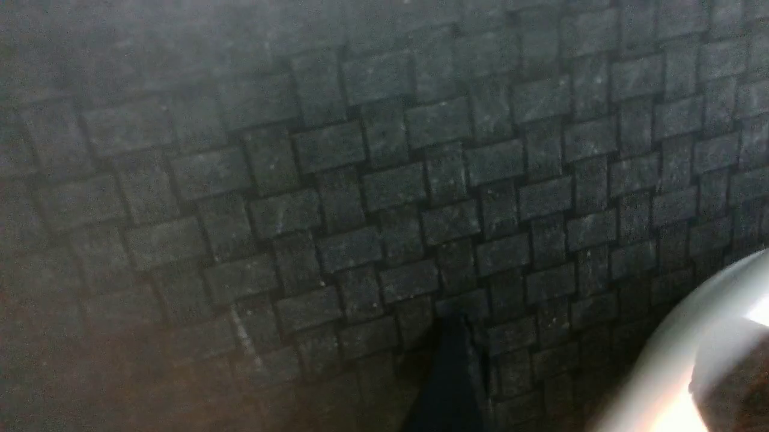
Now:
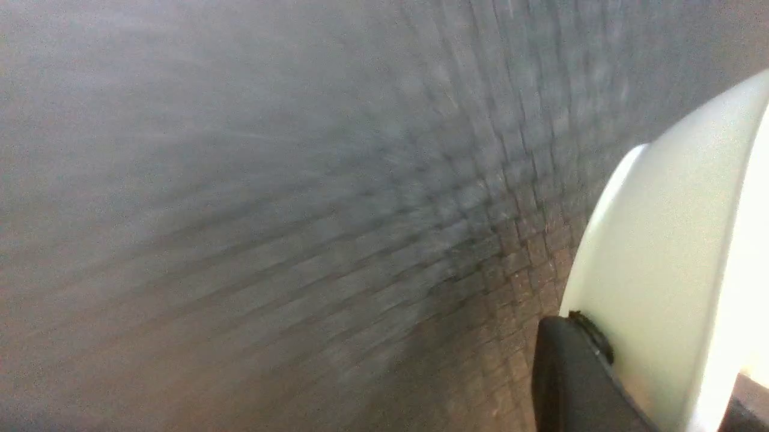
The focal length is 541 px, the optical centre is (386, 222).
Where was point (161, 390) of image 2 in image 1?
out of view
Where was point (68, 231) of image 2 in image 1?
out of view
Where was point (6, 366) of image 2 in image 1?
out of view
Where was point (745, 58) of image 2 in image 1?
out of view
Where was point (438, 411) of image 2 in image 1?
out of view
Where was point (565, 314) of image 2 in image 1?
on the gripper
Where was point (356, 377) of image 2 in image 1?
out of view
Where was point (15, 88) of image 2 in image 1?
out of view
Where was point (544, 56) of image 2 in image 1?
out of view
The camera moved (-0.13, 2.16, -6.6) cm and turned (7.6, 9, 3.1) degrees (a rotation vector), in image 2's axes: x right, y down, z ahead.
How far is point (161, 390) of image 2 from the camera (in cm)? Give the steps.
Same point in image 1: out of view, so can't triangulate
Depth ≈ 15.9 cm
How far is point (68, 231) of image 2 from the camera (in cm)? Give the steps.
Same point in image 1: out of view, so can't triangulate
Depth ≈ 14.1 cm
